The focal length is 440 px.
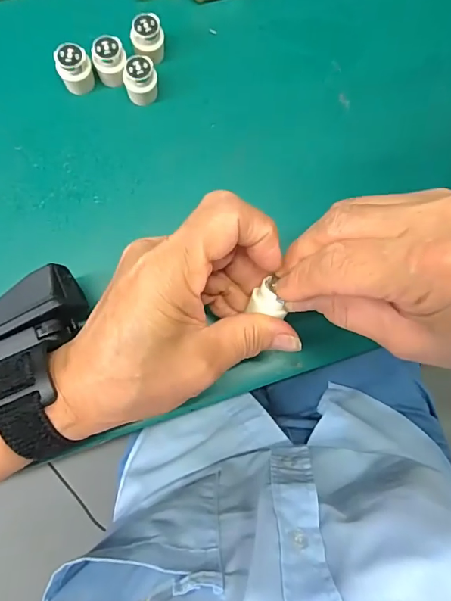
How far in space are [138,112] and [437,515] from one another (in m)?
0.315

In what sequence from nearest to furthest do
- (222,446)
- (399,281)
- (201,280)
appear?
(399,281) → (201,280) → (222,446)

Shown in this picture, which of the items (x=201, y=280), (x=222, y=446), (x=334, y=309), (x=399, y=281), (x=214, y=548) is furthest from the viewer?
(x=222, y=446)

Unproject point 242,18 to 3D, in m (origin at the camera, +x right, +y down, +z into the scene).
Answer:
(0.012, -0.202, 0.312)

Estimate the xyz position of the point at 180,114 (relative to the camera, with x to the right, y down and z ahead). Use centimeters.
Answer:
(-3.1, -12.8, 30.0)

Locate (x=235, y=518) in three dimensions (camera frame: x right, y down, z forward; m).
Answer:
(0.007, 0.140, 0.280)

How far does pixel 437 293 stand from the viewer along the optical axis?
0.519 feet

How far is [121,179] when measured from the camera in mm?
291

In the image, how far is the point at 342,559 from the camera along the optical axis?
24.2 cm

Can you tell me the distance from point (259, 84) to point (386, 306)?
0.201 metres

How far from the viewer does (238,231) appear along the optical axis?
18.5 cm

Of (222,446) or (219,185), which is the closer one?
(219,185)

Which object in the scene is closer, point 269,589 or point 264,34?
point 269,589

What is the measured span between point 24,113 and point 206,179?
0.129m

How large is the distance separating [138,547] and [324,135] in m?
0.290

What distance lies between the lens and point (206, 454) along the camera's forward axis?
0.418 meters

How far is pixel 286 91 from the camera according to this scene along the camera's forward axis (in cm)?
30.8

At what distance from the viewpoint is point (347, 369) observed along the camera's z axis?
48.2 cm

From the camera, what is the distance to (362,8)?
319mm

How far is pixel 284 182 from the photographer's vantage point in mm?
298

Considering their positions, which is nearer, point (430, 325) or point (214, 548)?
point (430, 325)

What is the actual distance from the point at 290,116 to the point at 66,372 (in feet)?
0.749

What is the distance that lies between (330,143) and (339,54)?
0.066m
